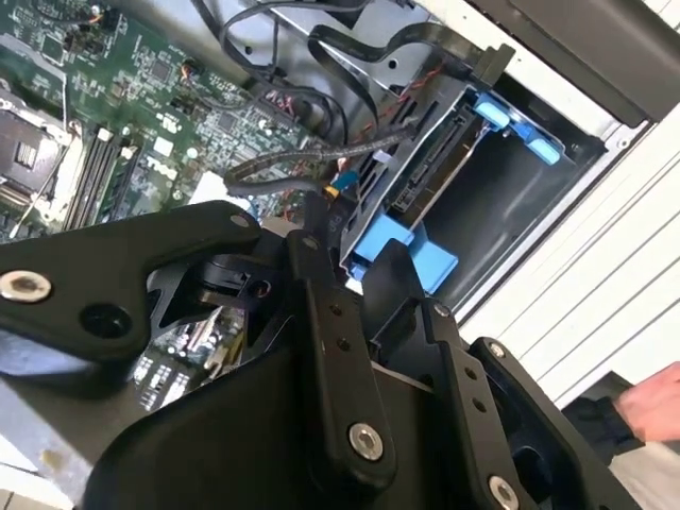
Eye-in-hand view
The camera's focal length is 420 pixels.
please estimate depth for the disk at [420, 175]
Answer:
About 21.2 centimeters.
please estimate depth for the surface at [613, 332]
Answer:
About 42.3 centimeters.
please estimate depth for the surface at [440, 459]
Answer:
About 7.9 centimeters.
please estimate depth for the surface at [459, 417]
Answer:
About 8.0 centimeters.
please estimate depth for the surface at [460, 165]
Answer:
About 21.1 centimeters.
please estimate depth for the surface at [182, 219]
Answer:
About 9.9 centimeters.
